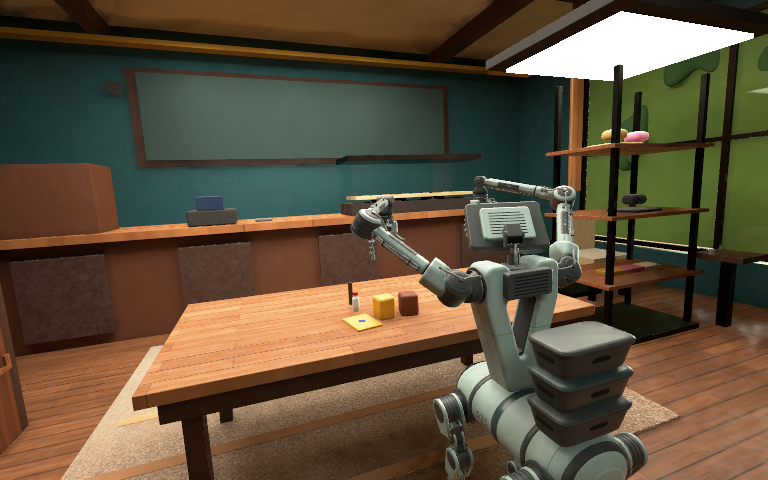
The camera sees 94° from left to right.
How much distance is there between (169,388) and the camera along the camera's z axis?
1190mm

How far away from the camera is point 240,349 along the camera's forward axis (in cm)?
146.8

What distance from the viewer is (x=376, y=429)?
6.657ft

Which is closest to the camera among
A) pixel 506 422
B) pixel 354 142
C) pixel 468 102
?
pixel 506 422

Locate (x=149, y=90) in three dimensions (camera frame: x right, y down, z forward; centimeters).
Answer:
(-301.1, -192.0, 458.5)

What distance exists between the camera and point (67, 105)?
14.418 ft

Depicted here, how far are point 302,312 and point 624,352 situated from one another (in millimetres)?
1437

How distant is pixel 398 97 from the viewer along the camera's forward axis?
5.713 m

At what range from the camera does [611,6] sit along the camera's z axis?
2202 millimetres

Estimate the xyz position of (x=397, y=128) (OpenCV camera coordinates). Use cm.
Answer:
(21.8, -180.1, 576.7)

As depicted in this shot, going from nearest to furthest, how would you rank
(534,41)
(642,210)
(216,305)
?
(216,305)
(534,41)
(642,210)

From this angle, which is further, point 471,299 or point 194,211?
point 194,211

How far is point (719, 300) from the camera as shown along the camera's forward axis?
3.240 meters

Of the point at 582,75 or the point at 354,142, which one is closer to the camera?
the point at 582,75

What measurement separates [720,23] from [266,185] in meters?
5.005

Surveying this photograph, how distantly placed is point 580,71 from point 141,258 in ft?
15.032

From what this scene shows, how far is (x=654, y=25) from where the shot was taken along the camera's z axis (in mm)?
2410

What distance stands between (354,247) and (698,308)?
12.107 feet

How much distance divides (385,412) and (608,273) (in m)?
2.059

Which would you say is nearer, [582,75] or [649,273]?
[649,273]

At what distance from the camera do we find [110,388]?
2.641m

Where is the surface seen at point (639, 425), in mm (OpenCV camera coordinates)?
(1406, 1021, 1965)

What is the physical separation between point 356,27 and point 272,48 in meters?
1.262
